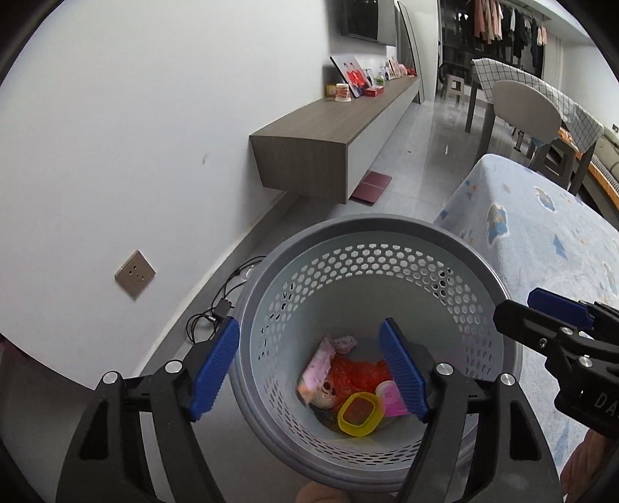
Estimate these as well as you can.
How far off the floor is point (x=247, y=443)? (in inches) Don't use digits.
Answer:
Zero inches
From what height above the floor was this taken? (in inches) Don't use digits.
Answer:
Twenty-four inches
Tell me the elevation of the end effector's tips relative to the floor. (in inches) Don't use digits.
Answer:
Twenty inches
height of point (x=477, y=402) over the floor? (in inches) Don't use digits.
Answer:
Twenty-one inches
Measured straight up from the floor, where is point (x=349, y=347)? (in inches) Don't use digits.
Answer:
Nine inches
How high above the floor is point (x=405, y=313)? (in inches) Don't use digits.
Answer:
Twelve inches
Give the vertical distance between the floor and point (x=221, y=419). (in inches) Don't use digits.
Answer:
Zero inches
